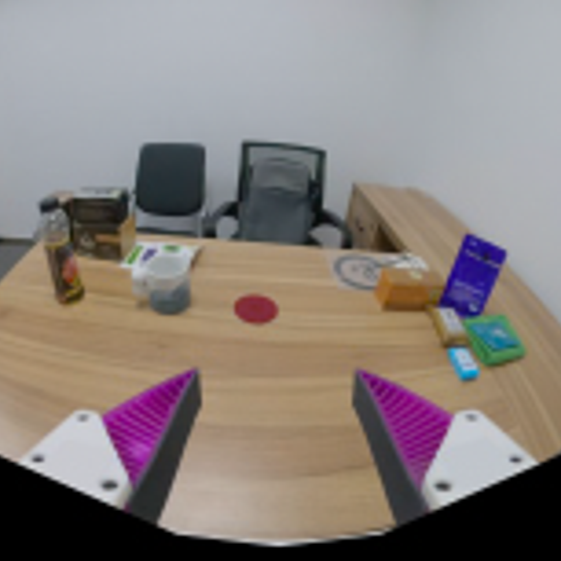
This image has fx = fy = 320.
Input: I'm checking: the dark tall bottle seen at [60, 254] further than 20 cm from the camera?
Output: Yes
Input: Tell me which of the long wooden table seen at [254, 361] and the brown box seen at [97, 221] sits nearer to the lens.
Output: The long wooden table
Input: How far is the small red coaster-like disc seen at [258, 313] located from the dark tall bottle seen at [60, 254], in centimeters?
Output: 42.3 cm
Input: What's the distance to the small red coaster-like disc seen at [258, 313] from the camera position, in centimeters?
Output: 65.6 cm
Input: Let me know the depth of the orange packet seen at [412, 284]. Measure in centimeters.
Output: 68.6 cm
